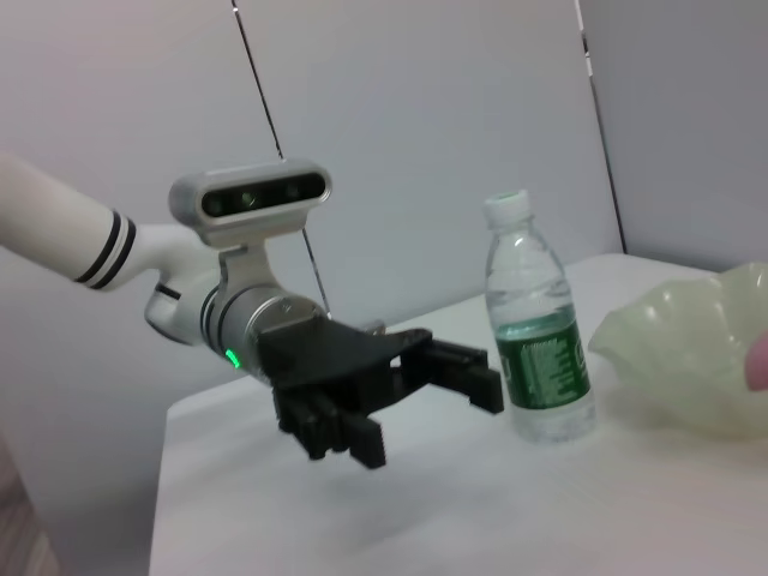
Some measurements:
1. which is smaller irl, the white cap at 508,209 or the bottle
The white cap
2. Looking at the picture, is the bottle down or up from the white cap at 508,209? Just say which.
Down
